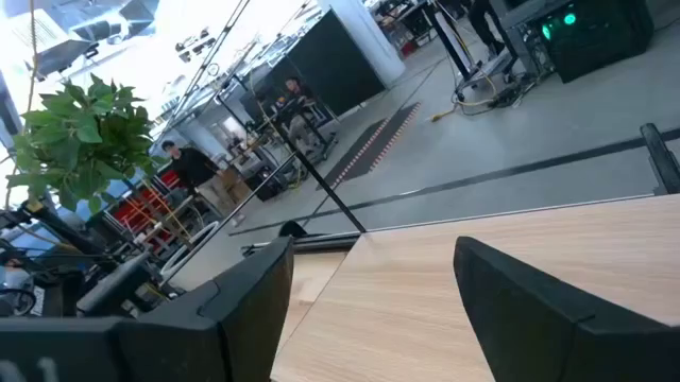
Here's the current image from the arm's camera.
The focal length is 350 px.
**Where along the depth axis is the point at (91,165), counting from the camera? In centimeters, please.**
~57.9 centimeters

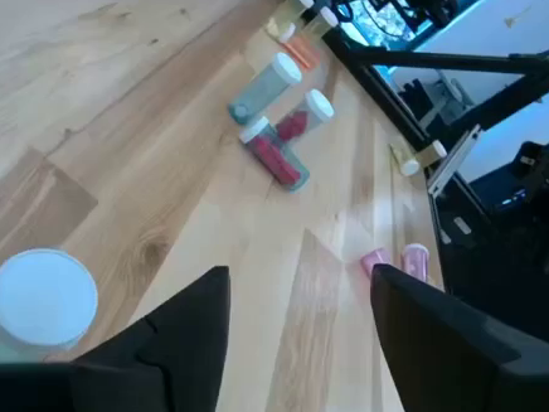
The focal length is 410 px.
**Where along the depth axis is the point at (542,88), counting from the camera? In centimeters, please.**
~64.2 centimeters

